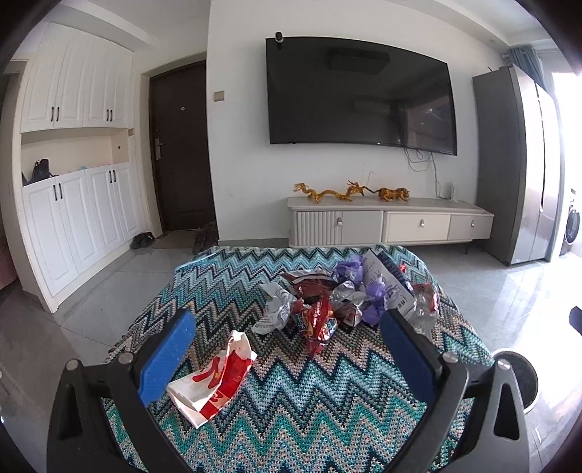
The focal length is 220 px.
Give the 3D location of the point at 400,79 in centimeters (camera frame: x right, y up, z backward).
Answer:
(86.3, 127.2, -119.3)

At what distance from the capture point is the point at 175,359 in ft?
0.261

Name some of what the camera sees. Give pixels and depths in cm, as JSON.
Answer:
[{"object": "zigzag cloth", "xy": [291, 400], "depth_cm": 21.2}, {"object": "TV cabinet", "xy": [389, 222], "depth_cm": 141.2}, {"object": "dark door", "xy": [179, 145], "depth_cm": 205.8}, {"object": "big TV", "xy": [359, 94], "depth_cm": 127.7}]

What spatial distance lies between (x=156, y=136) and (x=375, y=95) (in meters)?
2.268

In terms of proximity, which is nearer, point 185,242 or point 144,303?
point 144,303

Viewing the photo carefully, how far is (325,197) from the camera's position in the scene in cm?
154.2

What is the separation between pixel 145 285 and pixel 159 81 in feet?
7.431

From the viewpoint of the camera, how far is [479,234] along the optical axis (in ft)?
4.600

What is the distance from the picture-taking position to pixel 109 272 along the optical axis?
1533 mm

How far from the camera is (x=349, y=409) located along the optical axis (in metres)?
0.192

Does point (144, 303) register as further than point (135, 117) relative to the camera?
No

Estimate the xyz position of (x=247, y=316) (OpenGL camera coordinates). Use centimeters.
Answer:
(-6.9, -12.0, -35.9)

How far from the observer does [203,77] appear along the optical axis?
5.777 ft

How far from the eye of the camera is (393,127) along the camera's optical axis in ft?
4.471

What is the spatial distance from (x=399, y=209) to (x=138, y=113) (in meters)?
2.718

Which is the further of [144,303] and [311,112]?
[311,112]

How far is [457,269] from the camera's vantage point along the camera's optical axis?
130.2cm

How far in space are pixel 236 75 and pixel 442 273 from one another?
207.7 centimetres
